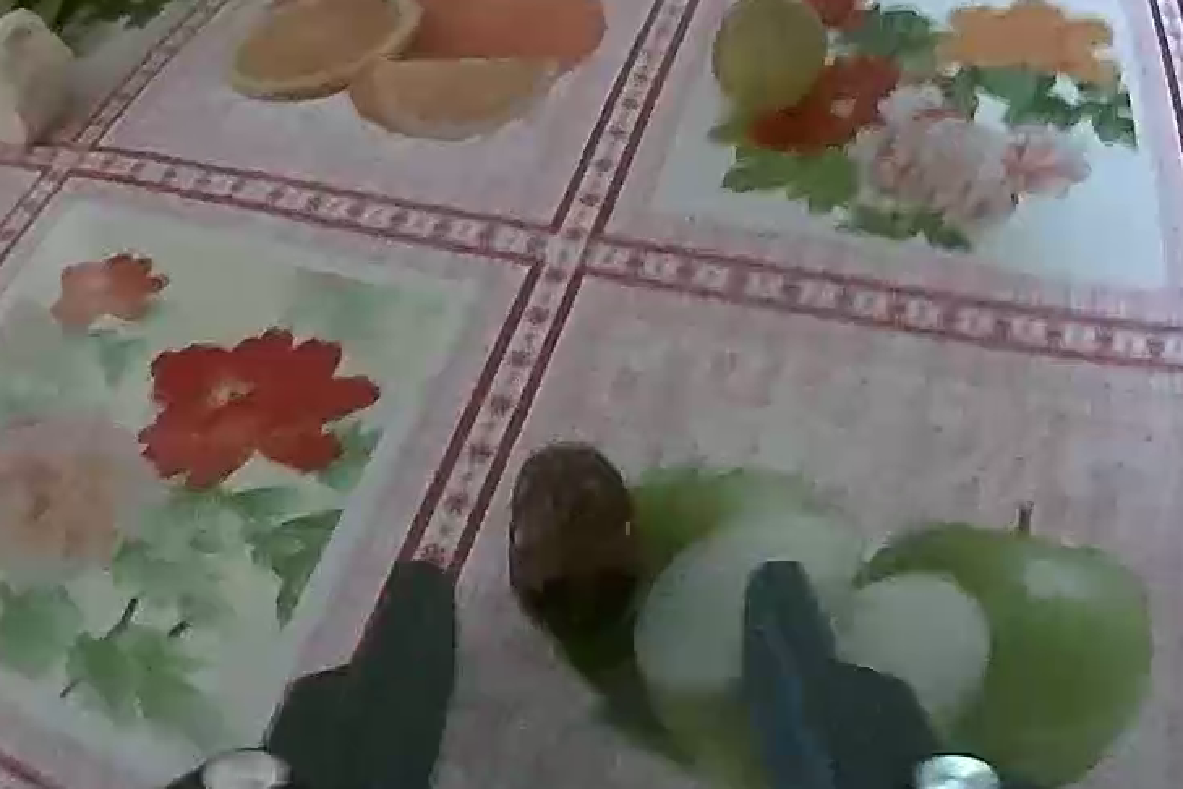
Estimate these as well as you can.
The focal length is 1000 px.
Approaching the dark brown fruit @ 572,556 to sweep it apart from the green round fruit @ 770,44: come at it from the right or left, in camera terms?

Right.

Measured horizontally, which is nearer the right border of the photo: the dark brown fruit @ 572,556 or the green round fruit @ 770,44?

The green round fruit.

